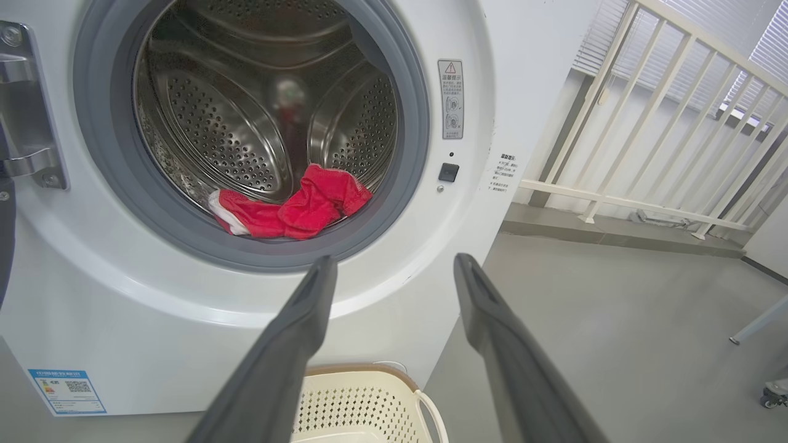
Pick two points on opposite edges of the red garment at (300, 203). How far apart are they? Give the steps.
Actual size ≈ 18.6 cm
Edges: (222, 226), (363, 185)
Apparent size = √((363 - 222)² + (226 - 185)²) = 147 px
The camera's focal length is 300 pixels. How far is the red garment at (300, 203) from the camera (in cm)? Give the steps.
Depth = focal length · actual size / apparent size = 300 · 18.6 / 147 = 38.0 cm
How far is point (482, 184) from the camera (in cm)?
35.5
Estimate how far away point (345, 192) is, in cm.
40.9
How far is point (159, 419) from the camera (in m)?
0.44
